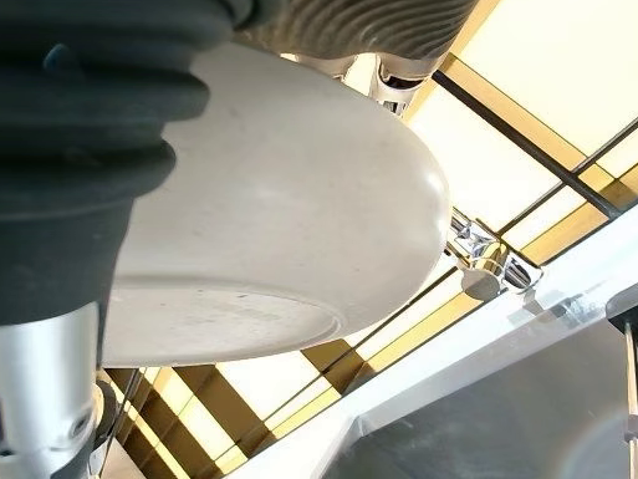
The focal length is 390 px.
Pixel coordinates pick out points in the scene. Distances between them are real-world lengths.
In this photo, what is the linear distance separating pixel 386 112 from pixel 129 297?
4.50 inches

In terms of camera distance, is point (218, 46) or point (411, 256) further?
point (411, 256)

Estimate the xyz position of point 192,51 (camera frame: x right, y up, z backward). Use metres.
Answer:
(-0.020, 0.029, -0.060)

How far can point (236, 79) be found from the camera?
7.7cm

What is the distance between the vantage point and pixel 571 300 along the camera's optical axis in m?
0.469

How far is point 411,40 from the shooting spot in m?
0.106

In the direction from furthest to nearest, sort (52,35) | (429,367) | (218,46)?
(429,367) → (218,46) → (52,35)

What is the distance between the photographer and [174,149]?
74mm

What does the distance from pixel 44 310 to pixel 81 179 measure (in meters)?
0.023

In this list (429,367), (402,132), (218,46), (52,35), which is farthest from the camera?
(429,367)

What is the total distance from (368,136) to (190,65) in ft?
0.143

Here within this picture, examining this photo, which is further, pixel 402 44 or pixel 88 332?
pixel 402 44

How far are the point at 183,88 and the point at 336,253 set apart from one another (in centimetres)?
6.1

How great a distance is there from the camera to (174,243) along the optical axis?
0.086m

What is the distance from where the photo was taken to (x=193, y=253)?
3.47 inches

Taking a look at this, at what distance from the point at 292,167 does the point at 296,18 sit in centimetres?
3.4

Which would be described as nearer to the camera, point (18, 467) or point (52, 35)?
point (52, 35)

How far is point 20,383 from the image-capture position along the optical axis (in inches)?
2.70

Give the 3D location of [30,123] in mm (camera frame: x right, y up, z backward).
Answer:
(-33, 13, -42)

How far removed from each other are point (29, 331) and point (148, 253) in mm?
29

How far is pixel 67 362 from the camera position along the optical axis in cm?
6.9

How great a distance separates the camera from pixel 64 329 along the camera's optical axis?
2.54 inches

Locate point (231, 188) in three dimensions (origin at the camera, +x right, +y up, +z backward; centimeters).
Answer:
(-1.9, 1.1, -8.5)
